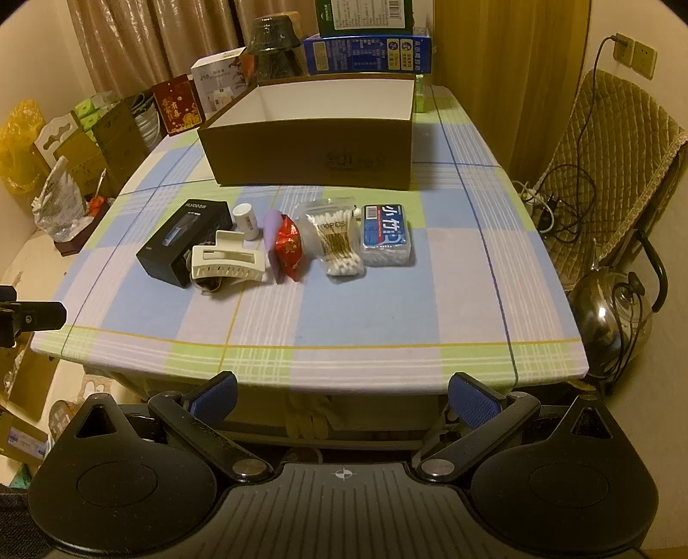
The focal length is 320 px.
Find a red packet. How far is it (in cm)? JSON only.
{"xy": [289, 247], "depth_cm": 35.1}
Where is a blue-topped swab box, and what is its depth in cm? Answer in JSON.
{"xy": [387, 237], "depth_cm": 36.3}
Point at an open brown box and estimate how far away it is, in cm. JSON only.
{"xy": [310, 150], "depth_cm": 44.1}
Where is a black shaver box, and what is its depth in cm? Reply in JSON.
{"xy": [183, 240], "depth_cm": 37.8}
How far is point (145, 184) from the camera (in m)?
0.590
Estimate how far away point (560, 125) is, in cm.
79.8
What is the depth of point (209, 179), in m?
0.555
